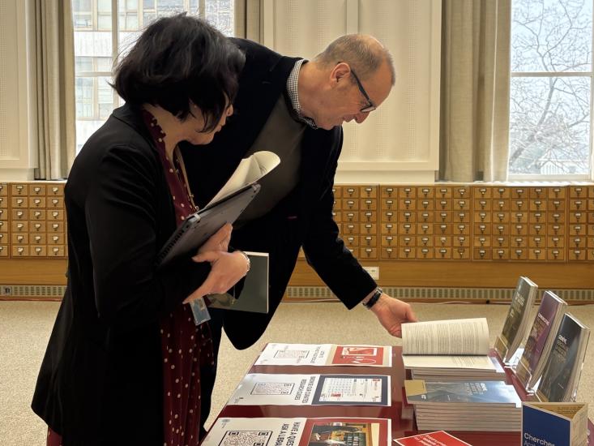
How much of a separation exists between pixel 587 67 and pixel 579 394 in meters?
4.02

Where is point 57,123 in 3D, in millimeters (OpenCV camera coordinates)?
(-2210, -917, 6913)

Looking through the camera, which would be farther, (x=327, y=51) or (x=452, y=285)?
(x=452, y=285)

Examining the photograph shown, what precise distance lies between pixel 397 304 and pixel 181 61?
1.17 m

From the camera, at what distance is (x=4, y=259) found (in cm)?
661

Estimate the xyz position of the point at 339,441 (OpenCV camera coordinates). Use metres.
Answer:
(0.09, 0.45, 1.52)

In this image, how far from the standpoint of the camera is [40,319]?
19.0ft

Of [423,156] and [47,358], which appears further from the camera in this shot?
[423,156]

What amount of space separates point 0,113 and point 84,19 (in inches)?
47.6

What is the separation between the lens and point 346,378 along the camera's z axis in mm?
1978

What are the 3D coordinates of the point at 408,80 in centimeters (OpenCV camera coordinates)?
(98, -125, 638)

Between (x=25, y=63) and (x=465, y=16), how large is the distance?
3958 mm

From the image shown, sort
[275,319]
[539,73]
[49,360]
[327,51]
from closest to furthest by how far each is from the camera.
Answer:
[49,360]
[327,51]
[275,319]
[539,73]

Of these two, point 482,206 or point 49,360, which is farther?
point 482,206

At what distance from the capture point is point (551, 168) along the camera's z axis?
6824 mm

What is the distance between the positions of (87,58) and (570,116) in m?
4.66

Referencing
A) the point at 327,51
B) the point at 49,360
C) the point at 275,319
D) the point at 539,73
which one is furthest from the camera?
the point at 539,73

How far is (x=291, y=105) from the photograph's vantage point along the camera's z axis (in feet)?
7.51

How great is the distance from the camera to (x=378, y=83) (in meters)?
2.21

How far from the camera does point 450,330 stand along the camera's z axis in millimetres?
2070

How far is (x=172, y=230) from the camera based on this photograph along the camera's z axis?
140 centimetres

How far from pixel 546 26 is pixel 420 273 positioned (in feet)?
8.66

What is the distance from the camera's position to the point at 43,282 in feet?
21.7
